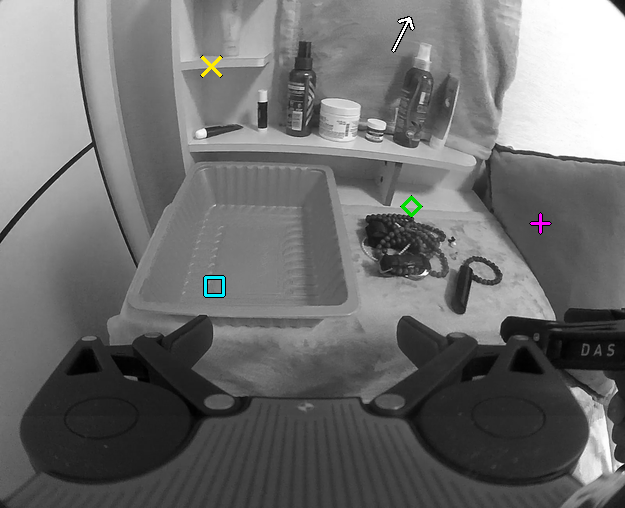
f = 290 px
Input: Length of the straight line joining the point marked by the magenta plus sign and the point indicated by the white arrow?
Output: 15.5 inches
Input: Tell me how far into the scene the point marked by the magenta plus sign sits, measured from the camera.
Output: 14.3 inches
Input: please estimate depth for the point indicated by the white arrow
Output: 12.8 inches
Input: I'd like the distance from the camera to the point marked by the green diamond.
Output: 19.3 inches
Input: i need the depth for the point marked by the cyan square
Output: 12.9 inches
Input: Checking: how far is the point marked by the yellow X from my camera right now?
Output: 12.6 inches
